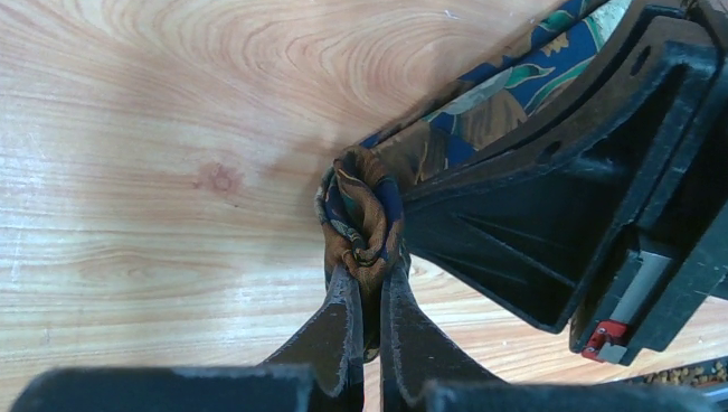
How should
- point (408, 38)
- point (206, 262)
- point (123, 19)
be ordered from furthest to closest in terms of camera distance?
point (408, 38)
point (206, 262)
point (123, 19)

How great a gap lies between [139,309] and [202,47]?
9.4cm

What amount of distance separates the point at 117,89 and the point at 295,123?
62 millimetres

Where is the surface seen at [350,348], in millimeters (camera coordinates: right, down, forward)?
(-2, 25, 85)

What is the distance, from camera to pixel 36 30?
0.147 meters

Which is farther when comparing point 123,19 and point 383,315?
point 123,19

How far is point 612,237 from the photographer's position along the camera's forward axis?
0.131 metres

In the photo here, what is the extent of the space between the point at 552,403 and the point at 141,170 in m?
0.162

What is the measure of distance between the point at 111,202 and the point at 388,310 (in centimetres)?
11.0

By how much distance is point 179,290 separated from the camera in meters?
0.177

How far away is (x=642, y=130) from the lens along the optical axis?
0.392ft

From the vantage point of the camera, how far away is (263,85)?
18.3 centimetres

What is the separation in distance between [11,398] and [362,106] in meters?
0.160

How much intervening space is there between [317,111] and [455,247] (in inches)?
3.01

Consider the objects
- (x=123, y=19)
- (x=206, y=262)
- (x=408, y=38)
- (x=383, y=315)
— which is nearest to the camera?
(x=383, y=315)

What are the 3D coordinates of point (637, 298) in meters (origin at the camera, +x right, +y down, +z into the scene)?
(0.078, 0.026, 0.133)

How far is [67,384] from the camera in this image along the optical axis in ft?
0.112

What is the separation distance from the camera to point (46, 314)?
0.517ft

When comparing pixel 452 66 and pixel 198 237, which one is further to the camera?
pixel 452 66

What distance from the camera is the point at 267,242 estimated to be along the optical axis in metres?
0.191

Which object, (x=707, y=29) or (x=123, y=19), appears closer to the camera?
(x=707, y=29)

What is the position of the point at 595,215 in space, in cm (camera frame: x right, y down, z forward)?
(6.9, 0.3, 14.1)

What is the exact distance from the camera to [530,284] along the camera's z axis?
16.5 centimetres
